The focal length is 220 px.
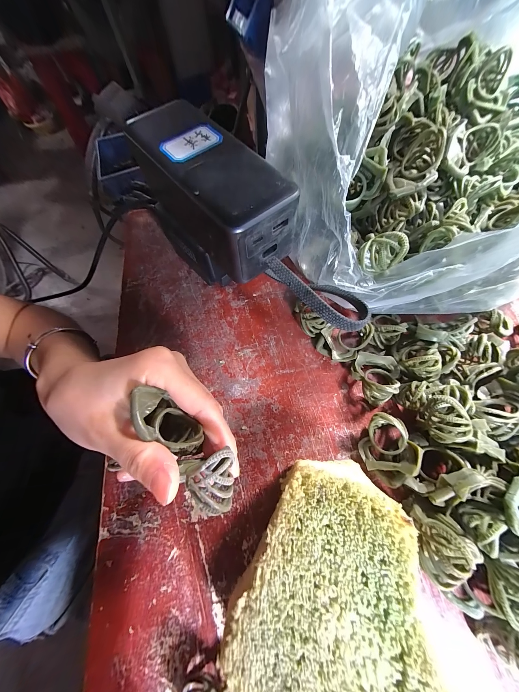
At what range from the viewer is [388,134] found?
0.169 m

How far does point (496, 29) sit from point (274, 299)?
0.930ft

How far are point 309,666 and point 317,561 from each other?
36mm

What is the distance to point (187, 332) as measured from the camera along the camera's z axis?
203mm

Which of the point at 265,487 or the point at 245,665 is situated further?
the point at 265,487

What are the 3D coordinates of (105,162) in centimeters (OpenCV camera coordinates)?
(-56.6, -67.5, 81.9)

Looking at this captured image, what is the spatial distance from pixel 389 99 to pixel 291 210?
123mm

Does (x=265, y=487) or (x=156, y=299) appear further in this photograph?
(x=156, y=299)

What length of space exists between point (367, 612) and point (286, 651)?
40 millimetres

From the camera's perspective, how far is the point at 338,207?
0.126 metres

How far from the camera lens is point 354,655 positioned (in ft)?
0.322

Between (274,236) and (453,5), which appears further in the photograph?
(453,5)

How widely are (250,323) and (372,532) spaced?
162 millimetres

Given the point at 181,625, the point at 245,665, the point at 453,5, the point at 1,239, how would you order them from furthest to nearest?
1. the point at 1,239
2. the point at 453,5
3. the point at 181,625
4. the point at 245,665

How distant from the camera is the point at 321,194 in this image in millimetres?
132

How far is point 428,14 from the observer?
17.1 cm

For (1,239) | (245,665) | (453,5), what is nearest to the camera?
(245,665)

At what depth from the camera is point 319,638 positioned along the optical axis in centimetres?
9.9

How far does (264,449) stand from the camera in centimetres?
16.7

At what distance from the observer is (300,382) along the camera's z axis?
0.184 m

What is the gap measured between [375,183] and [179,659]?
1.083ft

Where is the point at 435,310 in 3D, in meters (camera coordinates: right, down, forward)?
(0.136, -0.028, 0.173)

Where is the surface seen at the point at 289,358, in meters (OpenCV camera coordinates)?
(0.026, 0.011, 0.192)
